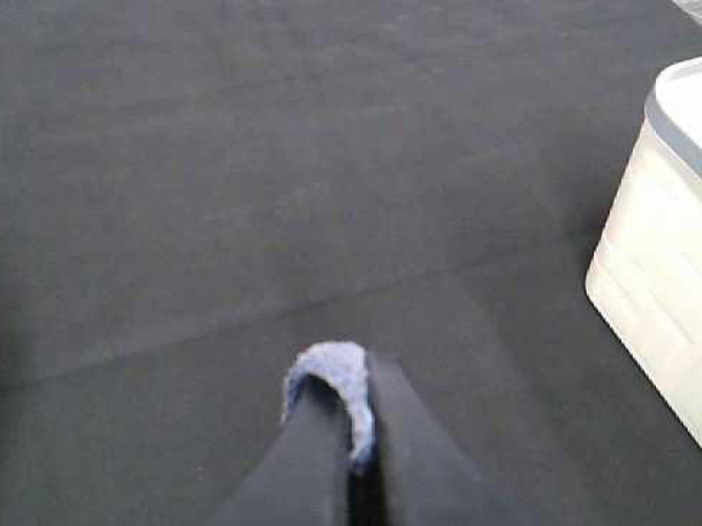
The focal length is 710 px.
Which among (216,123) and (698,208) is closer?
(698,208)

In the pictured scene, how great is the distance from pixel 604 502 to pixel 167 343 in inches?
13.51

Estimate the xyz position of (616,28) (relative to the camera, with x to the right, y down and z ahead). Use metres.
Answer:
(0.330, -0.292, 0.874)

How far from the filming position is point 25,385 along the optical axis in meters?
0.543

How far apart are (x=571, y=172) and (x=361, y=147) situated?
213 millimetres

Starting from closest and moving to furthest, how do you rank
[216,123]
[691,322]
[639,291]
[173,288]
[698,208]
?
[698,208] < [691,322] < [639,291] < [173,288] < [216,123]

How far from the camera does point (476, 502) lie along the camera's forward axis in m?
0.077

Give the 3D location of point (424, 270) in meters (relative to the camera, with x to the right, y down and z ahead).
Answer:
(0.065, 0.006, 0.628)

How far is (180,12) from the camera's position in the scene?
846 millimetres

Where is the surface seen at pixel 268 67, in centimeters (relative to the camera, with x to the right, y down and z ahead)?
(-9.3, -22.1, 79.1)

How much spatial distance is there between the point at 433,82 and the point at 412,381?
1.235 ft

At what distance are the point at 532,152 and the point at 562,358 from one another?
0.241m

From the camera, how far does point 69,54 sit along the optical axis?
0.786 m

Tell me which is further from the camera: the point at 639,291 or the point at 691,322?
the point at 639,291

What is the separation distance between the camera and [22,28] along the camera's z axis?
80.9cm

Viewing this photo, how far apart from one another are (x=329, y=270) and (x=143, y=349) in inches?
6.55

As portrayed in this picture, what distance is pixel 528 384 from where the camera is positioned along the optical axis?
56.5cm

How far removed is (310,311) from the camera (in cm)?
59.5

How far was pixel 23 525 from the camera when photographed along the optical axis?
48.3 centimetres

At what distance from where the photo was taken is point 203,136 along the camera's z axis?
71.7cm

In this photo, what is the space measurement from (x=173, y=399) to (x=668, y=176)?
1.269 ft

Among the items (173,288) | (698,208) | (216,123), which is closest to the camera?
(698,208)

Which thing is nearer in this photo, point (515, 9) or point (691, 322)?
point (691, 322)
